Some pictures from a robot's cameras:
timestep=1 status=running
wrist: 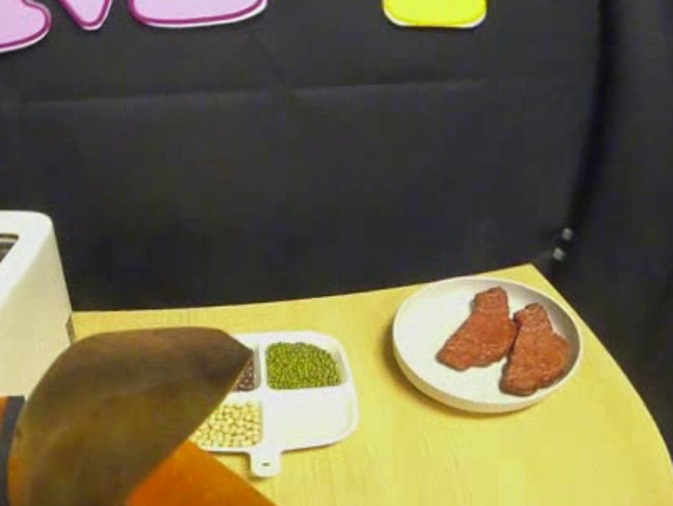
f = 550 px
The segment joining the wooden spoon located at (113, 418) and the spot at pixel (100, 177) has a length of 569 millimetres.
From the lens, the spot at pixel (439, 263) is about 874 millimetres away.
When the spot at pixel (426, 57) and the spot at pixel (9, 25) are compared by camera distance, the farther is the spot at pixel (426, 57).
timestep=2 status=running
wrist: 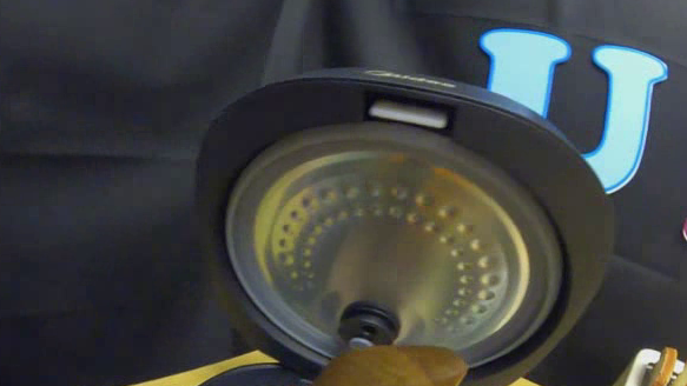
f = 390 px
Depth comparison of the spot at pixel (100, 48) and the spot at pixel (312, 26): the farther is the spot at pixel (312, 26).
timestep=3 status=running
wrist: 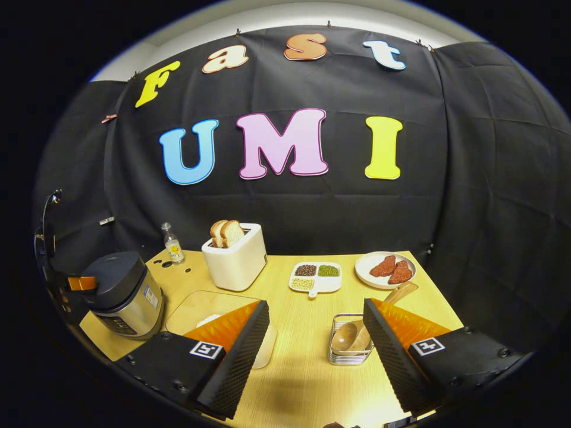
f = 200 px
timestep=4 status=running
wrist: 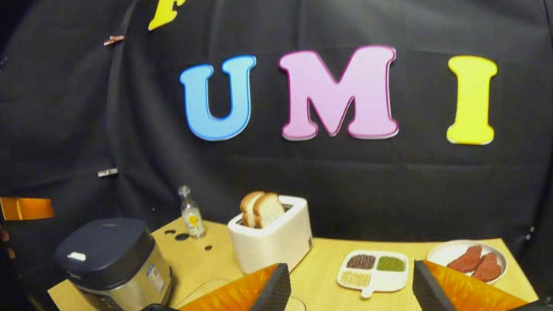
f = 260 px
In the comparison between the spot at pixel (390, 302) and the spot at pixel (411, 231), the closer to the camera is the spot at pixel (390, 302).
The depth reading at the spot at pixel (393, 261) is 511 millimetres.
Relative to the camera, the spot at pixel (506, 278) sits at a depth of 308 millimetres.
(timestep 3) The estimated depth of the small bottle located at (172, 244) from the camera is 679 millimetres.
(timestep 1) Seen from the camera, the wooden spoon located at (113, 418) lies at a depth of 79 millimetres.
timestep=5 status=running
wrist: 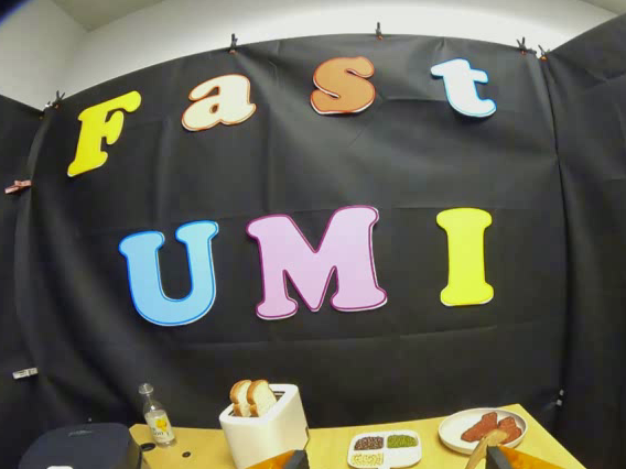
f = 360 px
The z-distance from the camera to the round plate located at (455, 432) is 637 millimetres.
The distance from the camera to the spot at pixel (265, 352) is 931 millimetres.
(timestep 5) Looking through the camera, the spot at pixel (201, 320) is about 946 millimetres away.
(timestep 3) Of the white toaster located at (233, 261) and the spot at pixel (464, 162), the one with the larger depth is the spot at pixel (464, 162).
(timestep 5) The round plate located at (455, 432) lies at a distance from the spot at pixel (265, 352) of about 559 millimetres.
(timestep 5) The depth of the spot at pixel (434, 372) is 914 millimetres.
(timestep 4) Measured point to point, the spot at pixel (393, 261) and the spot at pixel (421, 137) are 428 millimetres apart.
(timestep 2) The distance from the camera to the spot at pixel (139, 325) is 953 millimetres.
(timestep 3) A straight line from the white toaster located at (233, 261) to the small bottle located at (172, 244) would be 370 millimetres long.
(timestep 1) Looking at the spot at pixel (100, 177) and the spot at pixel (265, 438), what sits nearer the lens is the spot at pixel (265, 438).
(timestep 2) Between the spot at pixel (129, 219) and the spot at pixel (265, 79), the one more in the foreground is the spot at pixel (129, 219).
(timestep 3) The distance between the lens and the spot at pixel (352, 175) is 745 millimetres.
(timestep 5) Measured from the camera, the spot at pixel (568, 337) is 913 millimetres away.
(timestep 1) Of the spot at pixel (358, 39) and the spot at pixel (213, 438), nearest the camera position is the spot at pixel (213, 438).
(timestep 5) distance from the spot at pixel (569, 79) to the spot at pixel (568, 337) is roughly 1131 millimetres
